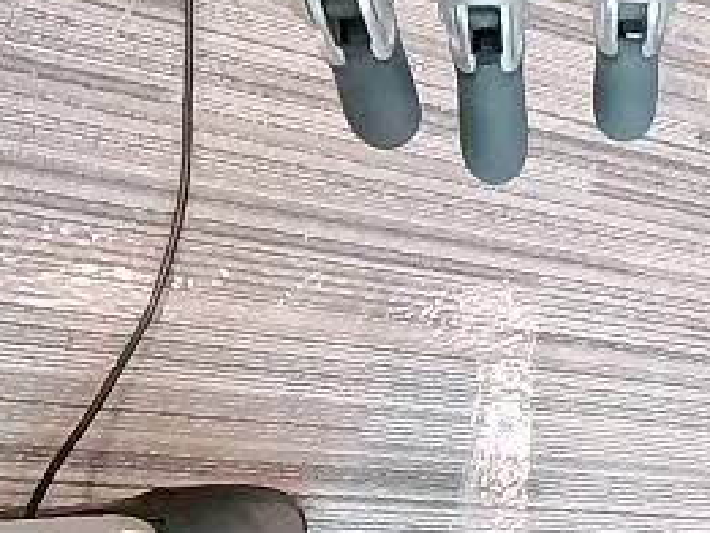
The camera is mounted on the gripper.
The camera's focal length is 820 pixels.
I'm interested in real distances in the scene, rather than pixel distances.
The spot at (145, 335) and the spot at (624, 368) sit about 328 mm from each other.
The spot at (292, 333) and the spot at (306, 371) sit about 26 mm from each other.
The spot at (352, 39) and the spot at (96, 460) sit about 442 mm from each other.
As far as I can tell, the spot at (208, 4) is 579 mm from the camera.
The spot at (306, 371) appears at a camera distance of 559 mm.
